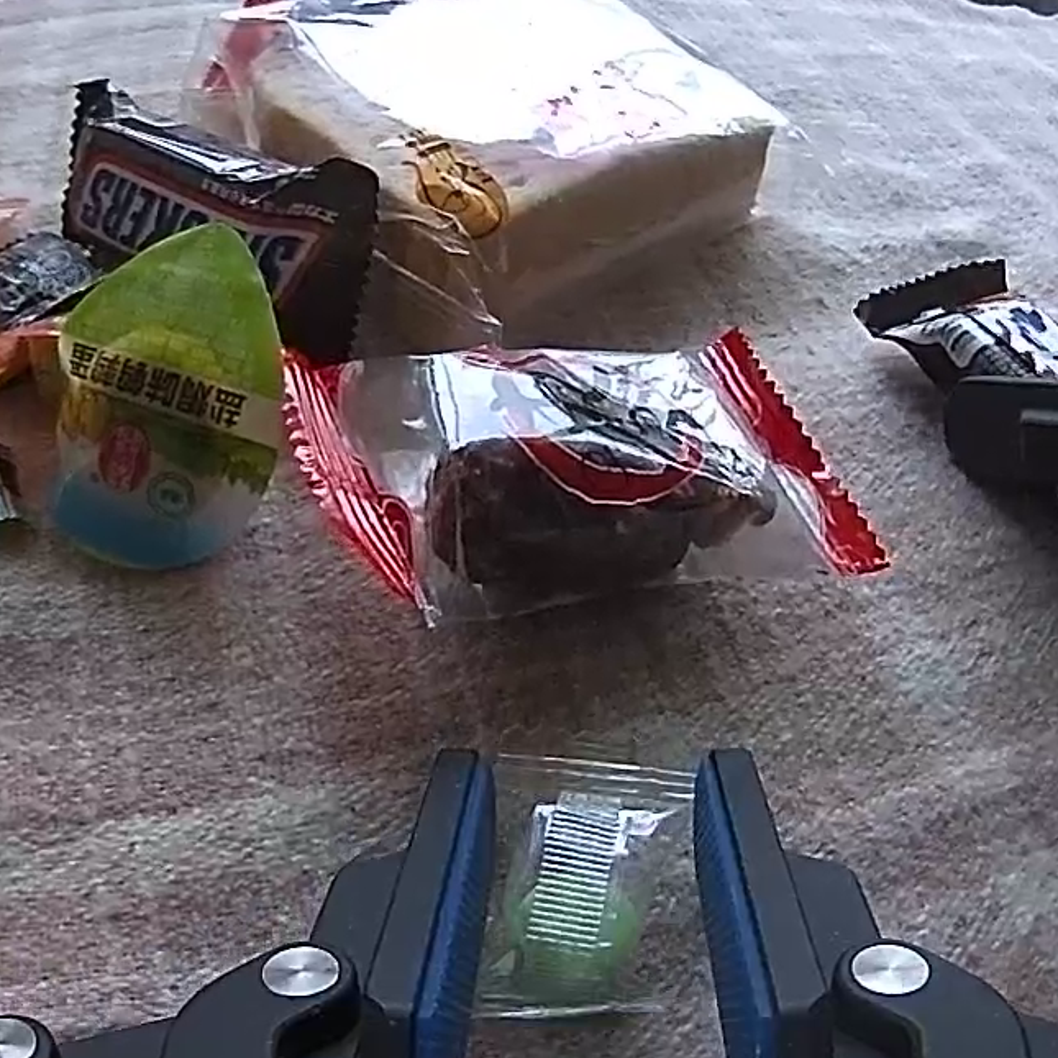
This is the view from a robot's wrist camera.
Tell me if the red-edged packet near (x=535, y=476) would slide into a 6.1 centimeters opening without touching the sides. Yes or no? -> yes
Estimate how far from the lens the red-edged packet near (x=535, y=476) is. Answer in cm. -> 12.9 centimeters
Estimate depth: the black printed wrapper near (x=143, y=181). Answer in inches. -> 6.6 inches
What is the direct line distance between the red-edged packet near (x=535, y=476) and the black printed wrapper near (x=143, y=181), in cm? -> 10.4 centimeters
